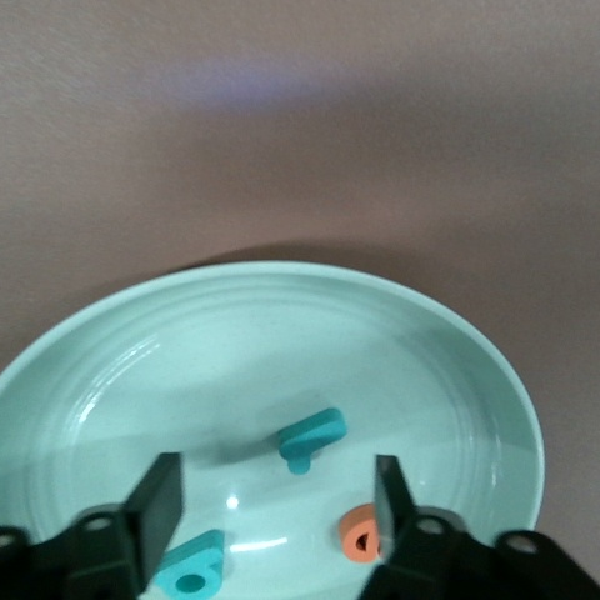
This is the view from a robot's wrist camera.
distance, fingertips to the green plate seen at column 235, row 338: 5cm
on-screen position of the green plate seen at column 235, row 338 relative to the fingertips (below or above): above
